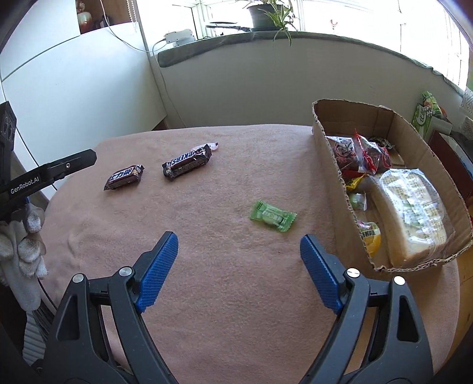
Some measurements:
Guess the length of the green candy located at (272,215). close to 4.6cm
